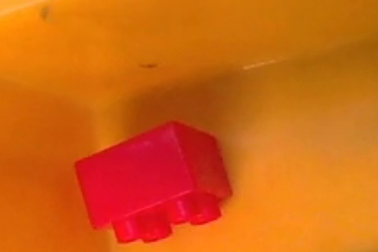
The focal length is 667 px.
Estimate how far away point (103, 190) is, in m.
0.18
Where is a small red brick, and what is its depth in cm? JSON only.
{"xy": [155, 181], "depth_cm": 17.2}
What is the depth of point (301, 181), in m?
0.19
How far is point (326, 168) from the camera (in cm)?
18.3
